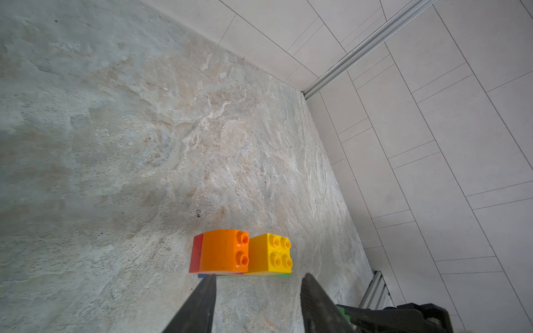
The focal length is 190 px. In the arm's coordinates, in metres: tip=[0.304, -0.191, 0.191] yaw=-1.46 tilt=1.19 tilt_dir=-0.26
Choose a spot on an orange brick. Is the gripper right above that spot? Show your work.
Orange brick: at (224, 250)
Going straight down, the gripper lands at: (151, 293)
Error right in the image ≈ 0.014 m
Error up in the image ≈ 0.025 m
Image right, in the arm's axes = (cos(yaw), sin(yaw)) = (cos(-1.46), sin(-1.46)) = (0.111, -0.994)
Image up, in the arm's axes = (-sin(yaw), cos(yaw)) = (0.994, 0.111)
Move = error right × image right + error up × image up = 0.014 × (0.111, -0.994) + 0.025 × (0.994, 0.111) = (0.026, -0.011) m
Goal = tip + move = (0.304, -0.191) + (0.026, -0.011) = (0.330, -0.202) m
Distance to move = √(0.026² + (-0.011)²) = 0.028 m
Lined up (within 0.02 m)? 0.028 ≥ 0.02, so no
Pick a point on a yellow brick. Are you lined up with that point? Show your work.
Yellow brick: at (270, 254)
Going straight down, the gripper lands at: (151, 293)
Error right in the image ≈ 0.055 m
Error up in the image ≈ 0.026 m
Image right, in the arm's axes = (cos(yaw), sin(yaw)) = (cos(-1.46), sin(-1.46)) = (0.111, -0.994)
Image up, in the arm's axes = (-sin(yaw), cos(yaw)) = (0.994, 0.111)
Move = error right × image right + error up × image up = 0.055 × (0.111, -0.994) + 0.026 × (0.994, 0.111) = (0.032, -0.052) m
Goal = tip + move = (0.304, -0.191) + (0.032, -0.052) = (0.336, -0.243) m
Distance to move = √(0.032² + (-0.052)²) = 0.061 m
Lined up (within 0.02 m)? 0.061 ≥ 0.02, so no
